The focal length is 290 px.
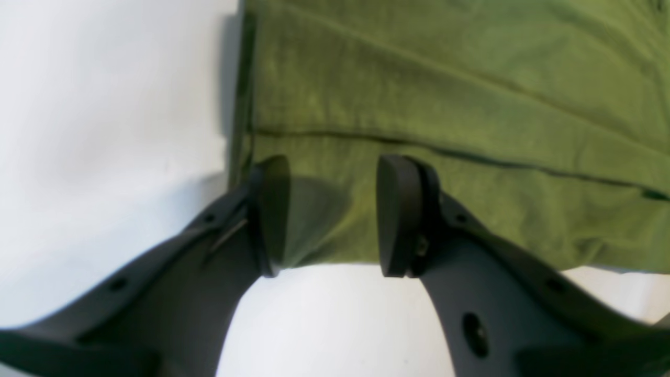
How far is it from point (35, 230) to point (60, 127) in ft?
0.122

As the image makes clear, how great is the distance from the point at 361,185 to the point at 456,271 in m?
0.059

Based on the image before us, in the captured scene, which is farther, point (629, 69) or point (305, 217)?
point (629, 69)

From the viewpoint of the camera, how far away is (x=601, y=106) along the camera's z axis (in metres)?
0.208

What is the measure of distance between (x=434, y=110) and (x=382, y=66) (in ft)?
0.118

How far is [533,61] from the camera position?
18.5 centimetres

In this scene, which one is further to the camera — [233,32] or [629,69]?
[629,69]

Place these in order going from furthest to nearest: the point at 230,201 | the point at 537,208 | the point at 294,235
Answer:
the point at 537,208, the point at 294,235, the point at 230,201

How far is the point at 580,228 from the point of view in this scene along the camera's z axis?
193 millimetres

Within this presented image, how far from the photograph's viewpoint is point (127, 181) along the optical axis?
107mm

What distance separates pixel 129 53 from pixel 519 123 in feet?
0.660

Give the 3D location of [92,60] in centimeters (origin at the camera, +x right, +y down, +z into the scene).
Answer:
(-9.2, -4.9, 10.4)

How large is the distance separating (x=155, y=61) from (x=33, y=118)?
4.5 centimetres

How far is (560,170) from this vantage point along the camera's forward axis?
18.1cm

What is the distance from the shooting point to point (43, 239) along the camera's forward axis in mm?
98

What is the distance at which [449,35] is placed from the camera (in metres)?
0.161

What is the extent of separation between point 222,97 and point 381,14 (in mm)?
90

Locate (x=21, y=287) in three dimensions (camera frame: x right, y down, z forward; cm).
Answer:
(-11.0, 3.3, 9.5)

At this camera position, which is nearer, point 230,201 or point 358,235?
point 230,201

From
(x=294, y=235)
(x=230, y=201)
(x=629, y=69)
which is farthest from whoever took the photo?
(x=629, y=69)

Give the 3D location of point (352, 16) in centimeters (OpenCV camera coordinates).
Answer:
(0.6, -8.4, 13.7)

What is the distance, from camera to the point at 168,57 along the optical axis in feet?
0.369

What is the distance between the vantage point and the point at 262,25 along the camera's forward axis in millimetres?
115
